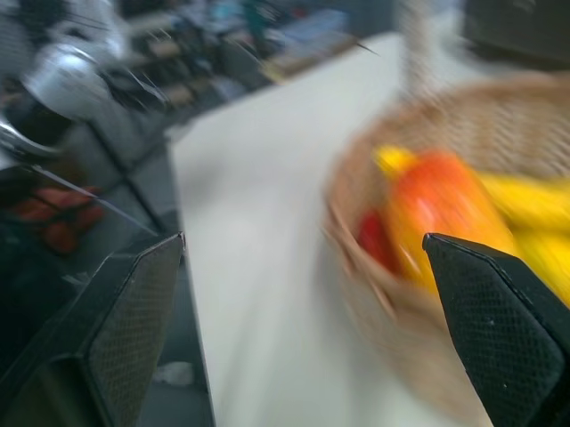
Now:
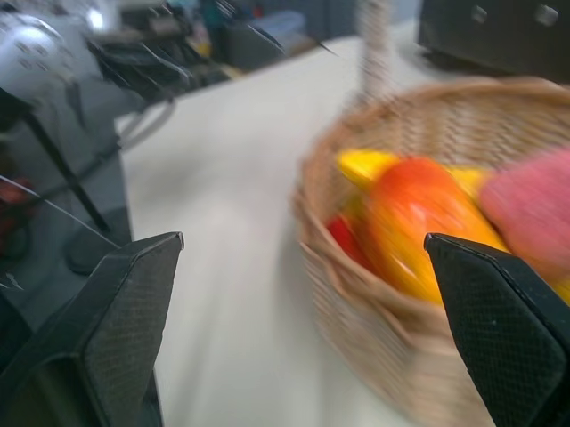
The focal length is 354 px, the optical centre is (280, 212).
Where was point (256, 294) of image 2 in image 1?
[294, 292]
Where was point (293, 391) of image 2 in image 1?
[327, 384]
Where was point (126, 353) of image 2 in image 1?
on the gripper
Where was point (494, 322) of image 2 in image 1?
on the gripper
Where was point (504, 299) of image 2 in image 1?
on the gripper
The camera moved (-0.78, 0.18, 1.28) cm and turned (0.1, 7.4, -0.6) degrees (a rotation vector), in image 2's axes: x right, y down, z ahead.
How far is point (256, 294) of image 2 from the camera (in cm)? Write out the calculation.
Match in image 1: (294, 292)
Lens distortion: small
Without the rotation = (294, 292) rotated by (-0.1, -7.4, 0.6) degrees = (247, 293)
Parallax in x = 247 - 256 = -9 px, too small to triangulate
Depth ≈ 26.6 cm
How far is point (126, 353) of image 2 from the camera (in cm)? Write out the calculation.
Match in image 1: it moves with the camera, so can't triangulate
Depth ≈ 6.5 cm
